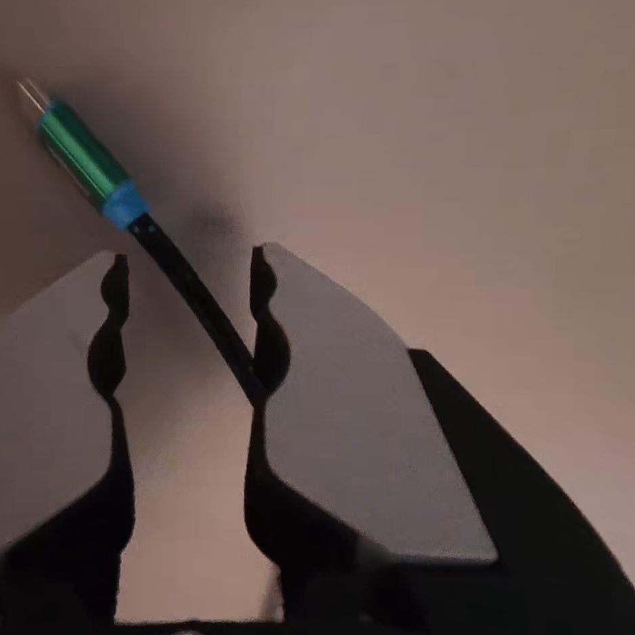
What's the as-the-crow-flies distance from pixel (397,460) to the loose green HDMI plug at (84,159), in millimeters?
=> Close to 97 mm.
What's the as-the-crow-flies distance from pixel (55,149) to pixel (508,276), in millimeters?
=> Close to 140 mm.
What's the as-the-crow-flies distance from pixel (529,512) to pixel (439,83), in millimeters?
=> Close to 125 mm.
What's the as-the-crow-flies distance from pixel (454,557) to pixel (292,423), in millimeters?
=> Close to 26 mm.
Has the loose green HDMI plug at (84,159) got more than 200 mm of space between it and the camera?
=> No
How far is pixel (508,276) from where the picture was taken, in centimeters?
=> Roughly 18.7 cm.
